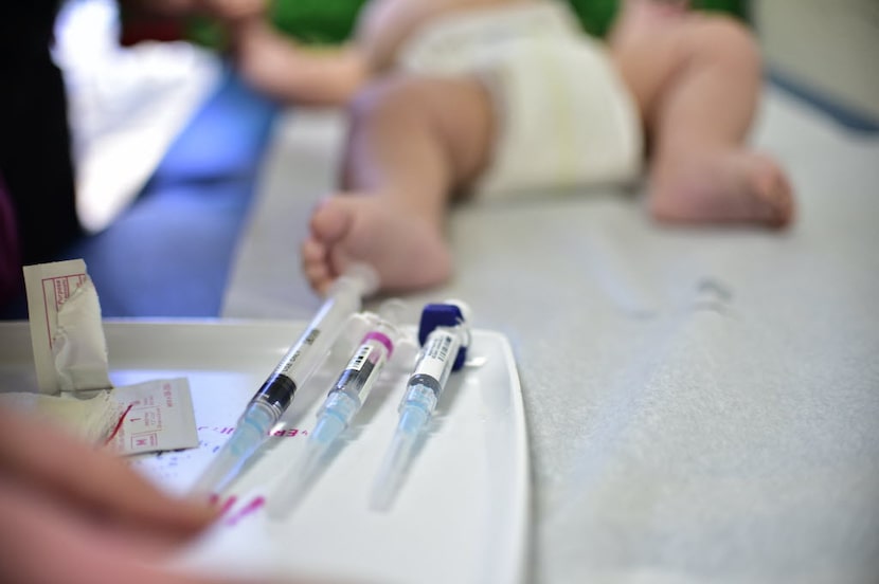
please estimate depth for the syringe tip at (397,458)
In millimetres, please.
388 millimetres
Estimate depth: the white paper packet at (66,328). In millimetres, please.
415 millimetres
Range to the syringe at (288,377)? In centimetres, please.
42.1 centimetres
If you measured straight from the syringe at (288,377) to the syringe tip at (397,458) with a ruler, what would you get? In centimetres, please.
6.0 centimetres
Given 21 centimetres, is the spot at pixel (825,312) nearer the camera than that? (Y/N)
N
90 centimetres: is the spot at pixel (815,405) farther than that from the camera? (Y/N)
N
